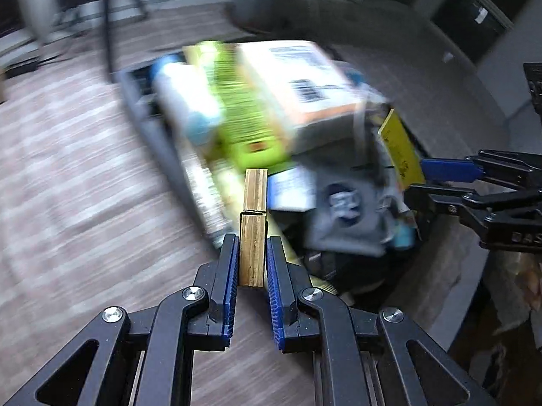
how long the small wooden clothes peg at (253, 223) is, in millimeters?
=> Roughly 59 mm
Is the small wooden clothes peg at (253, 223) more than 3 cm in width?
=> No
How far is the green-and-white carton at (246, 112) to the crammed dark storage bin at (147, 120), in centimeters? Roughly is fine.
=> Roughly 10 cm
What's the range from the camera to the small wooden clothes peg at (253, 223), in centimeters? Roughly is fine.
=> Roughly 13 cm
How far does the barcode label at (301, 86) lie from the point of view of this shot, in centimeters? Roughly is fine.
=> Roughly 21 cm
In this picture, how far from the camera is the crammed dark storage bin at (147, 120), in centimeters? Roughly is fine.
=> Roughly 24 cm
